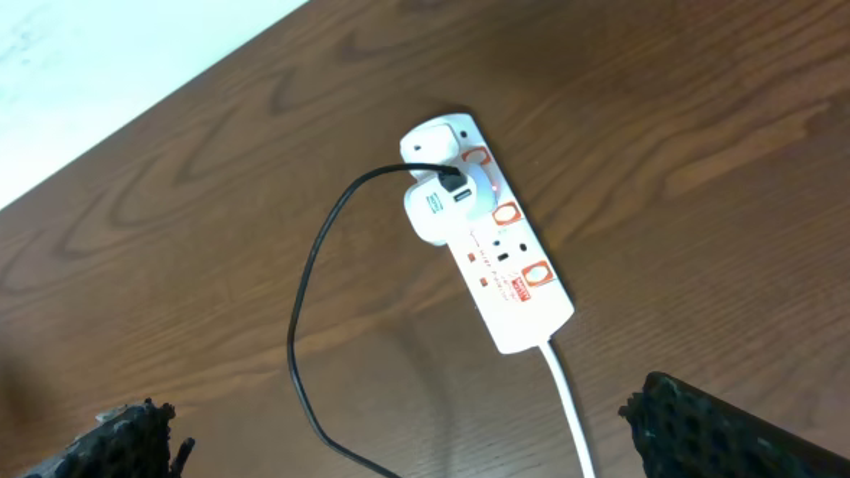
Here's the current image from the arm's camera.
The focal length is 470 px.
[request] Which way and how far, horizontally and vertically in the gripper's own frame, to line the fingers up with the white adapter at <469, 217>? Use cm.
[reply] Shift 6 centimetres to the right and 5 centimetres down.
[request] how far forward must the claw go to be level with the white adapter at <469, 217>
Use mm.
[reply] 266 millimetres in the pointing direction.
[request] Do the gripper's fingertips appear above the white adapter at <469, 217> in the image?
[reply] No.
